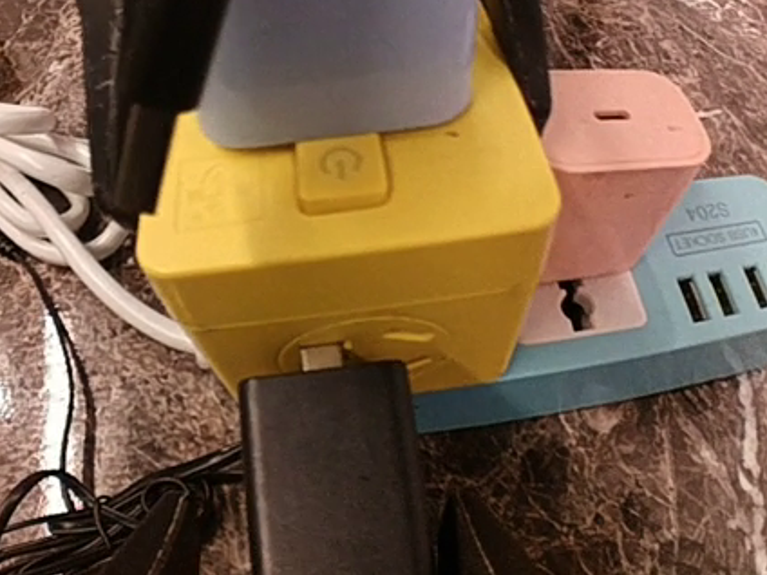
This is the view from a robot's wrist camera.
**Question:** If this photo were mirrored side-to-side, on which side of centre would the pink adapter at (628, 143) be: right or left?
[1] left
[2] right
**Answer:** [1] left

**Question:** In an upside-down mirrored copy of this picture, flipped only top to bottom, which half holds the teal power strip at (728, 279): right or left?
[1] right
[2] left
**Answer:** [1] right

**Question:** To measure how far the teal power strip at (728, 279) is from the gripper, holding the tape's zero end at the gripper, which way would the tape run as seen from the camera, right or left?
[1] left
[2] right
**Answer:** [2] right

